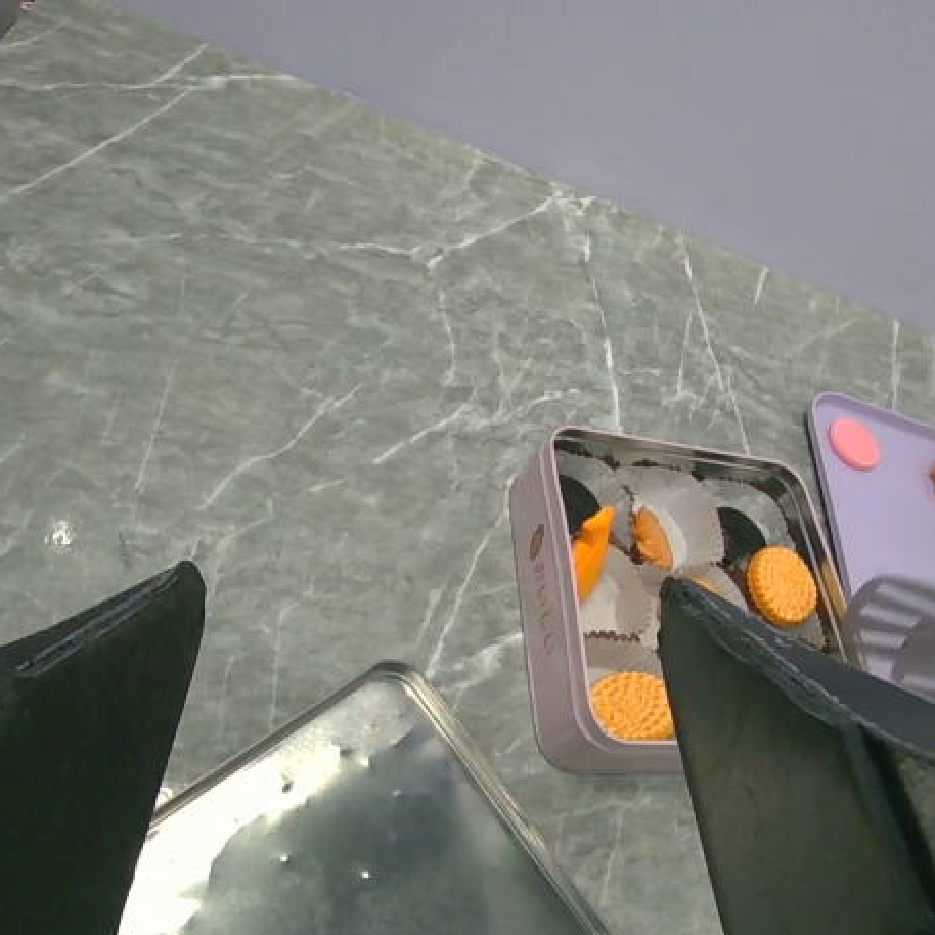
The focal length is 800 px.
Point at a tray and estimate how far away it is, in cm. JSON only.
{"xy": [361, 848], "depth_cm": 35.9}
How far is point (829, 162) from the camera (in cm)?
64.9
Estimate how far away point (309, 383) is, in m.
0.482
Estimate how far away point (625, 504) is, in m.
0.481
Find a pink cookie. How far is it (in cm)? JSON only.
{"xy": [856, 444], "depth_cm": 62.8}
